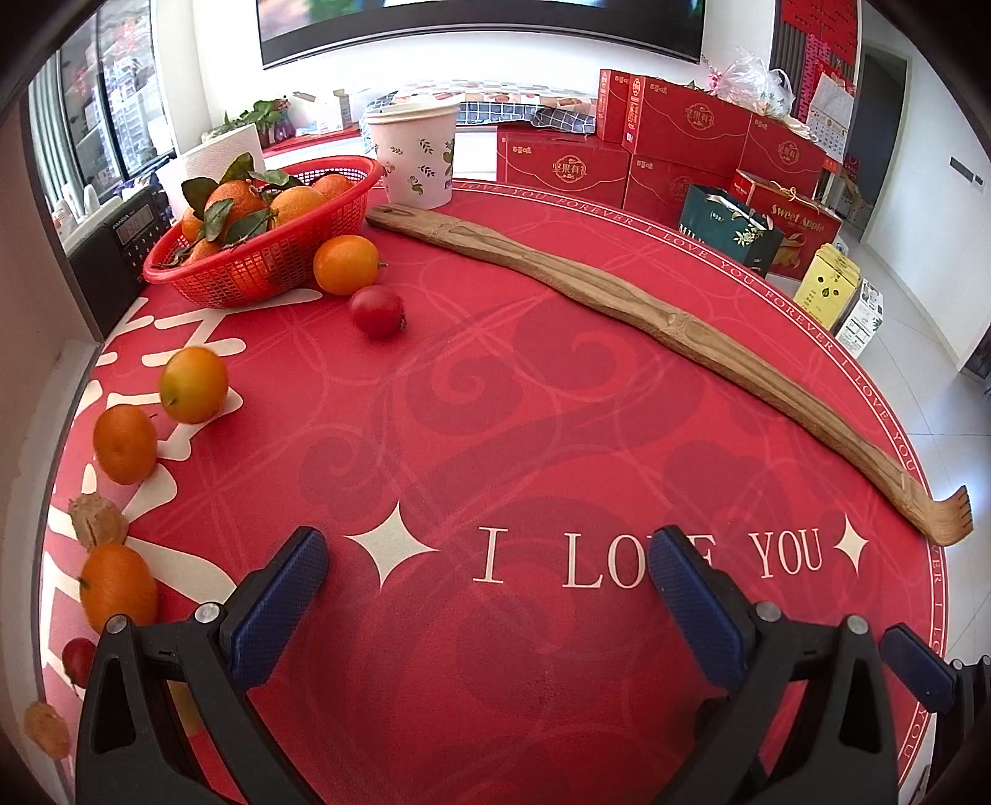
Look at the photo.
Of the paper cup and the long wooden back scratcher, the lower depth value goes to the long wooden back scratcher.
From the viewpoint of this photo, the round red table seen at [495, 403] is 144 millimetres away.
For the small red fruit, the width is 23 millimetres.
